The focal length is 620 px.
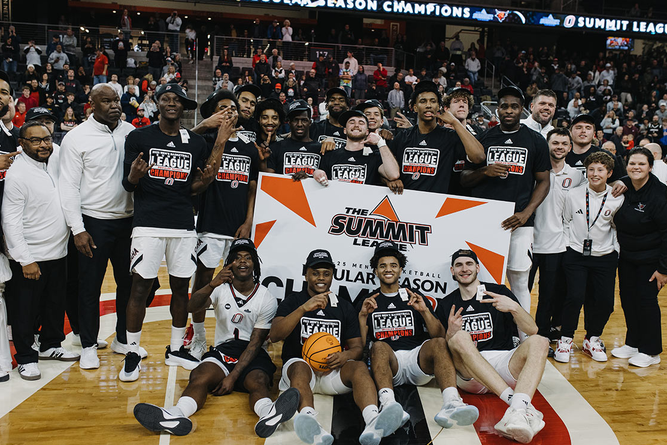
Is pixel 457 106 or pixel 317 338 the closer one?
pixel 317 338

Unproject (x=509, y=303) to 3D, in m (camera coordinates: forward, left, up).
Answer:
(4.61, -1.31, -0.61)

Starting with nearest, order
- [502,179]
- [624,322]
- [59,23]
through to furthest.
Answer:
[502,179]
[624,322]
[59,23]

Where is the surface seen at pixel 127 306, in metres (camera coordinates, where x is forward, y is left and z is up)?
(5.09, 1.68, -0.69)

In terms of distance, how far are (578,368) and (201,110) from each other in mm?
4123

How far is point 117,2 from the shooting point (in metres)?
26.2

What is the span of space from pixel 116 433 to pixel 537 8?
2787 centimetres

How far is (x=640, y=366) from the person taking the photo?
5517 millimetres

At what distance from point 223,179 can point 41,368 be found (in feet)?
7.07

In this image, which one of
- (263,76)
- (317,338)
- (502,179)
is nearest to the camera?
(317,338)

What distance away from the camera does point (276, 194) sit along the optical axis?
18.6 ft

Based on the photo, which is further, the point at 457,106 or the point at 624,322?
the point at 624,322

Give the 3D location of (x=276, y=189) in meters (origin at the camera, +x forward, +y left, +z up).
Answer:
(5.67, 0.52, 0.30)

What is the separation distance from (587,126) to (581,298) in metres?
1.64

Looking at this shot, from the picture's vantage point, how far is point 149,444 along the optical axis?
3947mm

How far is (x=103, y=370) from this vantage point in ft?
16.9

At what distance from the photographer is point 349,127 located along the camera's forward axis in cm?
545

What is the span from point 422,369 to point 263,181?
223cm

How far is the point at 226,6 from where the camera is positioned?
2676cm

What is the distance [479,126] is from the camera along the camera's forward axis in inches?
623

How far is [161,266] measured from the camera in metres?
9.27

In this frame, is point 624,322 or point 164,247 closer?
point 164,247

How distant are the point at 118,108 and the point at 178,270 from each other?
4.67ft
